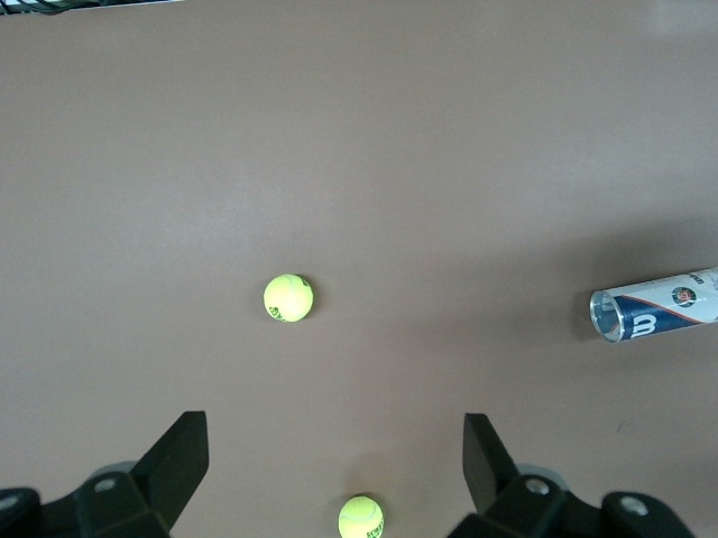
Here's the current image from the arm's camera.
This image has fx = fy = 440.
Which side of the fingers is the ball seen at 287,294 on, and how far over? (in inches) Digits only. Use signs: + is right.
-3.6
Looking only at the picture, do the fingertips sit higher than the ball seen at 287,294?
no
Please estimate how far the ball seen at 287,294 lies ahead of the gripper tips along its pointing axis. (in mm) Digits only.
432
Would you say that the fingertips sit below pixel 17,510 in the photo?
no
